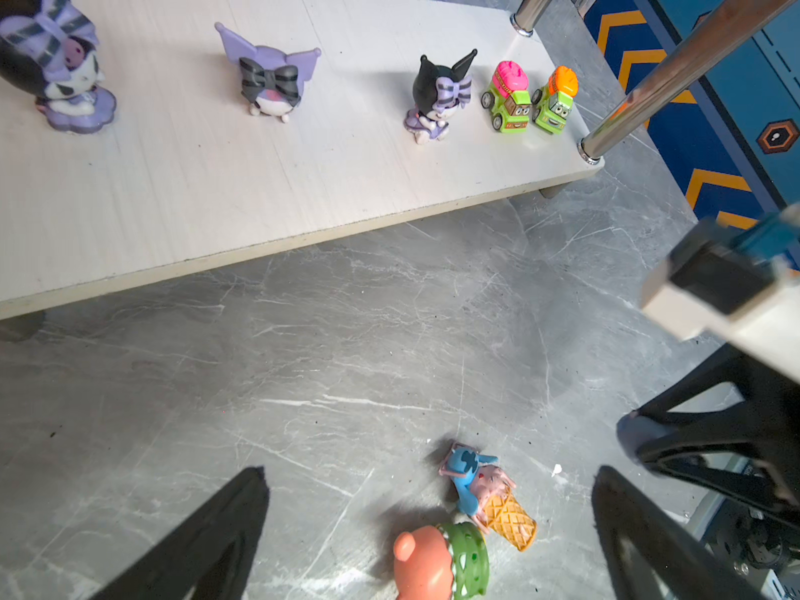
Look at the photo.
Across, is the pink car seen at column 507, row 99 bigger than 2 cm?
Yes
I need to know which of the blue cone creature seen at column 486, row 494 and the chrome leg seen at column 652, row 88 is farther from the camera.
The chrome leg
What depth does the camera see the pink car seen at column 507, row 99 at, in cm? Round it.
29 cm
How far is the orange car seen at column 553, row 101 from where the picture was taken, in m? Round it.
0.32 m
